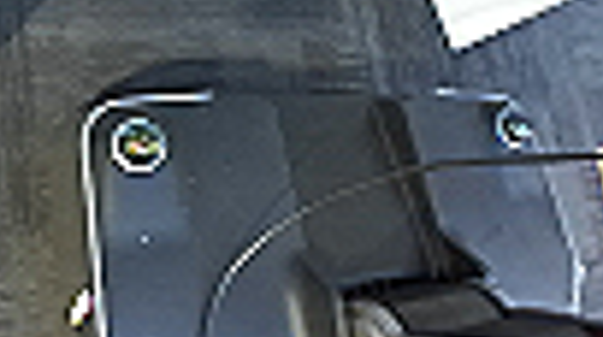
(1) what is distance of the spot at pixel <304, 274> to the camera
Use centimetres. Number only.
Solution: 57.3
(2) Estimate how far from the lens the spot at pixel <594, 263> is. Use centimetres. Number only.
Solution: 127.7
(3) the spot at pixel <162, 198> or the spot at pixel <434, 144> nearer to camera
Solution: spot at pixel <162, 198>
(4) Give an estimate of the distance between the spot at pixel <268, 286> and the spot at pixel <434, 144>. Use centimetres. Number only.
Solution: 31.2
